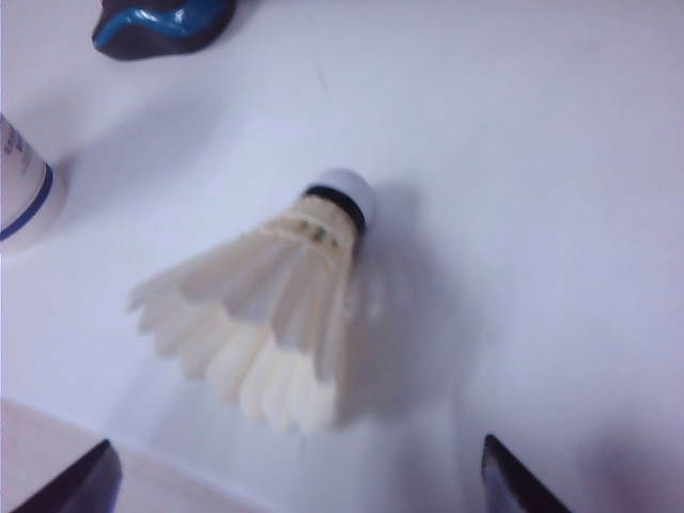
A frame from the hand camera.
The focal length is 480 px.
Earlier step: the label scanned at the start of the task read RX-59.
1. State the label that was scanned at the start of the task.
The label scanned at the start of the task was RX-59.
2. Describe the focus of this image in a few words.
Soft and somewhat blurry.
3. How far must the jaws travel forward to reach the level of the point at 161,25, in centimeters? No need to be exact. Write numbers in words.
twenty-five centimetres
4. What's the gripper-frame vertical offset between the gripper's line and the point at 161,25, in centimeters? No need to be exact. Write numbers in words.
five centimetres up
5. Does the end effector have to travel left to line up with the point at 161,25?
yes
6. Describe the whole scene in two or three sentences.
A feather shuttlecock with a white tip and a black band lies on a white surface. Part of a white cylindrical object with a blue stripe is at the left edge, and a dark object with a shiny blue section is at the top left. Two dark gripper tips show at the bottom of the view.
